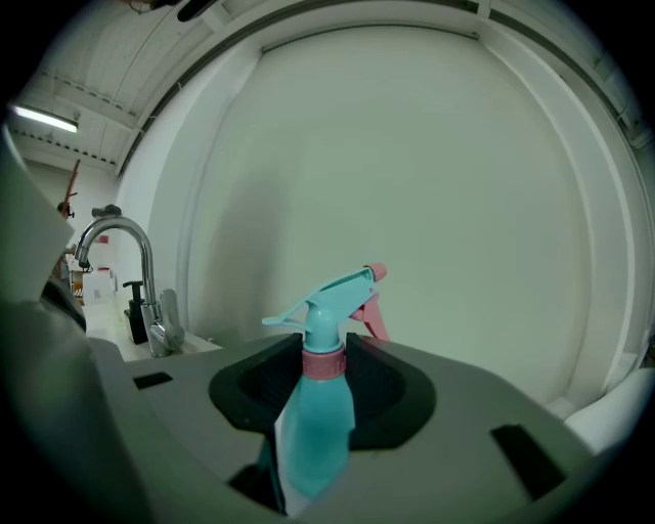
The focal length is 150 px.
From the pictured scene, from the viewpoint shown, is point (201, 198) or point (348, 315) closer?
point (348, 315)

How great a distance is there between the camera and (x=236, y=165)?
0.409m

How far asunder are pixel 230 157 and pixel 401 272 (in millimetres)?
626

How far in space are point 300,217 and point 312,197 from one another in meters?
0.054

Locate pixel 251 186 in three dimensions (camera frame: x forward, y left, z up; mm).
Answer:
(382, 216, 203)

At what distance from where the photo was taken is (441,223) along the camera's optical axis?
0.260 metres

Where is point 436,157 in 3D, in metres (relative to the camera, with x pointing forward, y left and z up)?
(0.264, -0.238, 0.226)

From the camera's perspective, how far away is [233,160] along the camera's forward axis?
41.7cm

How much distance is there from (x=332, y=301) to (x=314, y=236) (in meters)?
0.236

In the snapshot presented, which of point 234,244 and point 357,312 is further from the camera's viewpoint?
point 234,244

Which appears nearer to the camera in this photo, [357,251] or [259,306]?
[357,251]

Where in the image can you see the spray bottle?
(315, 425)

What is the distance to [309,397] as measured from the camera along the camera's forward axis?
0.290ft

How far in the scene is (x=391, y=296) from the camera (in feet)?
0.911

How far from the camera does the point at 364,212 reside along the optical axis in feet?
0.983

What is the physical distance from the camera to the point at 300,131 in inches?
13.99

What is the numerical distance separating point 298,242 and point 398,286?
0.225 m

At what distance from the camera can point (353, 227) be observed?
0.997 feet
